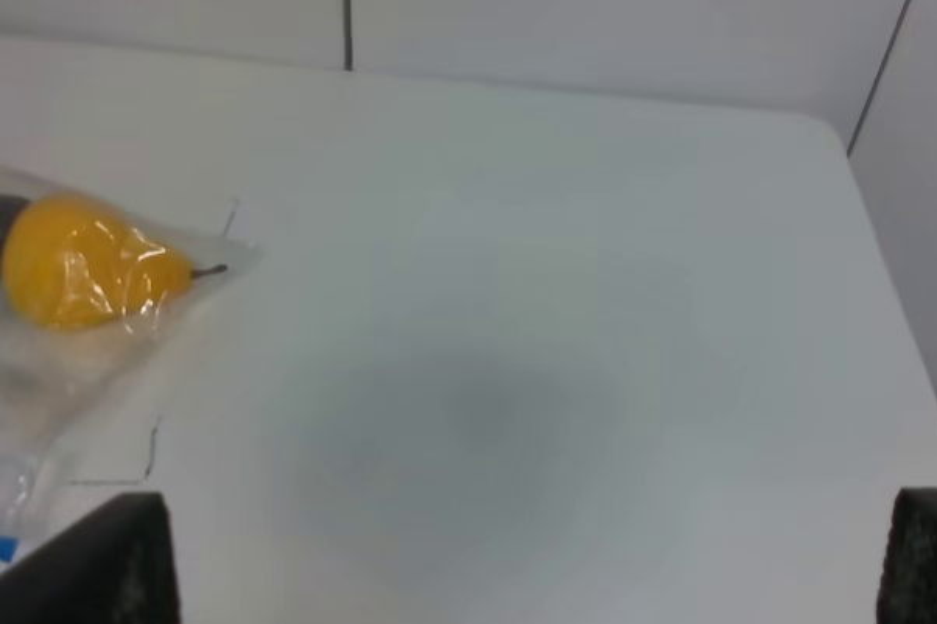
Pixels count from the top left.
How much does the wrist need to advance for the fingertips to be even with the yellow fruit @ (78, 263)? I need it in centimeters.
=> Approx. 37.3 cm.
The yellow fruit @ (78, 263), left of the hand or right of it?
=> Left.
